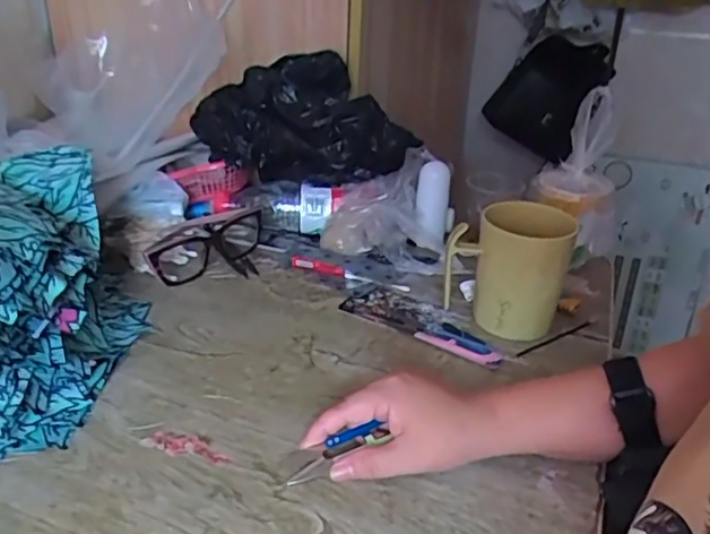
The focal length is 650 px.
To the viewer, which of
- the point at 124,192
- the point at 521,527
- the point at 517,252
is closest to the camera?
the point at 521,527

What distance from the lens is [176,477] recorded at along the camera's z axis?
0.426m

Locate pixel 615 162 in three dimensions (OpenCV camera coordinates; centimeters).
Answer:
(59.9, -24.0, 148.5)

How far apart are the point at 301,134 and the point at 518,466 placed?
42.2cm

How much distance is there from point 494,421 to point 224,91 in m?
0.555

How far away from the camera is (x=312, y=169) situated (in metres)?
0.741

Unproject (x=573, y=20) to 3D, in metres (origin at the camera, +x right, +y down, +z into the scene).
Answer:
(0.471, -0.529, 1.392)

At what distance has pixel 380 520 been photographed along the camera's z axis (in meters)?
0.407

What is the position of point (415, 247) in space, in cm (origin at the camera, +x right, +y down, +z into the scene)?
(7.2, -2.3, 76.6)

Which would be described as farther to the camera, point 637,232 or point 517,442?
point 637,232

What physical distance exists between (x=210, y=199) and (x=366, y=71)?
0.879 ft

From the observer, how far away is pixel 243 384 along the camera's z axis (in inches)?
20.32

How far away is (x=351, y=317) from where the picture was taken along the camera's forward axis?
621 millimetres

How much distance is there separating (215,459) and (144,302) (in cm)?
22.6

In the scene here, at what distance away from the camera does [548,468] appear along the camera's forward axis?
1.483 ft

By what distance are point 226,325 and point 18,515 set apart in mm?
240

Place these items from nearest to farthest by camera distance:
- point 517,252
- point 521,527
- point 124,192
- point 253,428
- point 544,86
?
point 521,527
point 253,428
point 517,252
point 124,192
point 544,86

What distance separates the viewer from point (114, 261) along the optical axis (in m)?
0.678

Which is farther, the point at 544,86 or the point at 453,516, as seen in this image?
the point at 544,86

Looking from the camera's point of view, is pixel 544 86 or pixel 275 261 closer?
pixel 275 261

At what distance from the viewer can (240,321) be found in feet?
1.981

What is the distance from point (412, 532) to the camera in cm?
40.2

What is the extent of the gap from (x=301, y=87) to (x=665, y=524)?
0.599 metres
